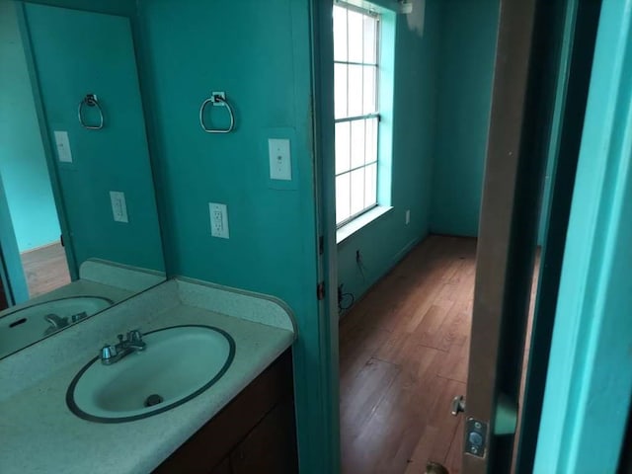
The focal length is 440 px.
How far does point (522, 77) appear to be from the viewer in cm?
40

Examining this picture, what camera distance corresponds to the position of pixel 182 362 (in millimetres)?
1399

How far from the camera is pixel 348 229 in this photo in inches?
124

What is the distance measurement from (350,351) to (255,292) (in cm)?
142

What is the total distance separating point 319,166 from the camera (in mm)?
1264

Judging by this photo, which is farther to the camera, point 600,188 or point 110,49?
point 110,49

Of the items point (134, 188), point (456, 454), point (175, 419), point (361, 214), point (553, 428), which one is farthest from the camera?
point (361, 214)

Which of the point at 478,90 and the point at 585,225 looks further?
the point at 478,90

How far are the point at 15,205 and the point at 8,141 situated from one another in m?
0.17

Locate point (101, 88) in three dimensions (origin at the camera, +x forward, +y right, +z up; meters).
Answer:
(1.38, -0.67, 0.46)

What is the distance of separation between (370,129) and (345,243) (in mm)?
1034

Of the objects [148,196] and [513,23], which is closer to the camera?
[513,23]

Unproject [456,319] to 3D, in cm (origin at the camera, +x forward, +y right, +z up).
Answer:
(306, 98, -57)

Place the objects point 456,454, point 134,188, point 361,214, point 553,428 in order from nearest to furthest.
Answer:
point 553,428 < point 134,188 < point 456,454 < point 361,214

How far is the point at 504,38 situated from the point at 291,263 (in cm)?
104

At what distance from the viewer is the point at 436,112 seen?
4.56 meters

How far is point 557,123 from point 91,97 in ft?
4.39

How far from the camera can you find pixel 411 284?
3658 millimetres

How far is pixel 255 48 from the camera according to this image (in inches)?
48.5

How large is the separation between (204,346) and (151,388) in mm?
193

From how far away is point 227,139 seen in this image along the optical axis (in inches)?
53.6

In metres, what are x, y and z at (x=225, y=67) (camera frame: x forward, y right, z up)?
(1.29, -0.26, 0.49)

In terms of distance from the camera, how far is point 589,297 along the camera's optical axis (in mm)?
370
